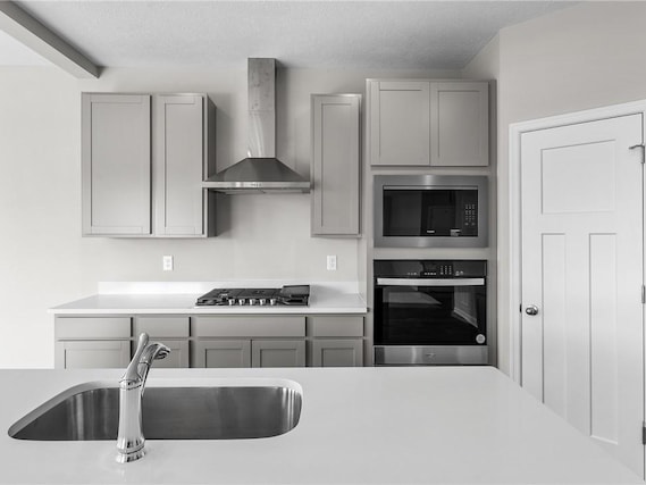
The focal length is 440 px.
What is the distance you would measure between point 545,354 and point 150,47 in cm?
317

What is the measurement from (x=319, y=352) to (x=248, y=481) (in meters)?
1.97

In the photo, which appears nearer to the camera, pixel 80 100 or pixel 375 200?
pixel 375 200

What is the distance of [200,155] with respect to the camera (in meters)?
3.04

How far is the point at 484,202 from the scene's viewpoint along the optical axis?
110 inches

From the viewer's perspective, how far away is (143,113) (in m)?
3.00

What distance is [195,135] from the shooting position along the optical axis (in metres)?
3.03

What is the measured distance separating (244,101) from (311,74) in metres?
0.56

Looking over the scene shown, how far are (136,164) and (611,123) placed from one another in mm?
2867

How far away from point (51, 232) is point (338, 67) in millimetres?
2528

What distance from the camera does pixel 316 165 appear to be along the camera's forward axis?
3.01 metres

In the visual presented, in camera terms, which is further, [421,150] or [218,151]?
[218,151]

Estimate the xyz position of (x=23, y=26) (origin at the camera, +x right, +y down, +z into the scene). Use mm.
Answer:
(-1686, -1214, 2447)

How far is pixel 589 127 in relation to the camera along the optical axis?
2359 millimetres

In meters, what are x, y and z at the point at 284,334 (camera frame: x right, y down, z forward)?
(-0.25, 0.58, 2.78)

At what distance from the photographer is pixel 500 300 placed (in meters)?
2.78

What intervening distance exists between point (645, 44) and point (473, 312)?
1.67 m

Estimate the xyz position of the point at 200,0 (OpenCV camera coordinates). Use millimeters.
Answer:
(-661, -1303, 2356)

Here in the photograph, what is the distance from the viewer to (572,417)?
2472 mm

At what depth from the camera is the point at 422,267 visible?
2.81 metres

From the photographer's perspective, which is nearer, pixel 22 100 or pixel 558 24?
pixel 558 24
